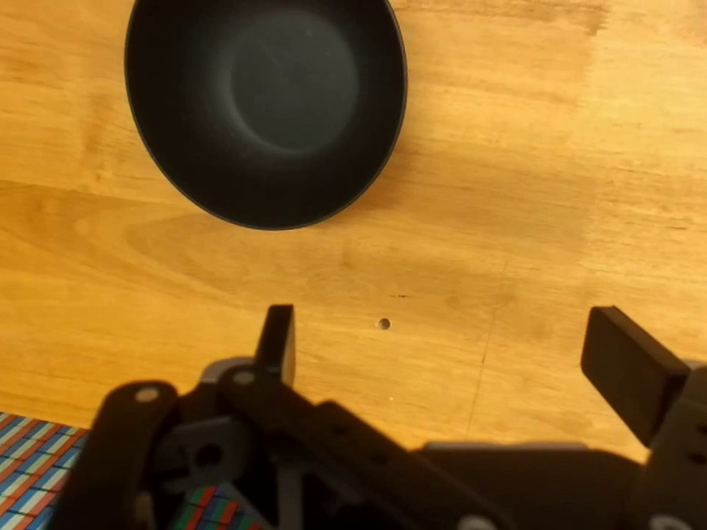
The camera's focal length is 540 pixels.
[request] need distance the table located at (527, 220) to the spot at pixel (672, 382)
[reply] 27.9 centimetres
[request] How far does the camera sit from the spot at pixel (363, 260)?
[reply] 41.5 centimetres
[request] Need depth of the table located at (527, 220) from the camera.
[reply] 39.2 centimetres
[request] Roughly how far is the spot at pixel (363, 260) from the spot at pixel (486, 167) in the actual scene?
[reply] 11.3 centimetres
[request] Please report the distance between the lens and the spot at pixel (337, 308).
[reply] 42.9 centimetres
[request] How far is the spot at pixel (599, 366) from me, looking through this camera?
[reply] 15.4 centimetres
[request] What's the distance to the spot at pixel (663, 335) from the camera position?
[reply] 40.2 centimetres
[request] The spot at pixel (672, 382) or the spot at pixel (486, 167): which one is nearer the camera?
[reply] The spot at pixel (672, 382)
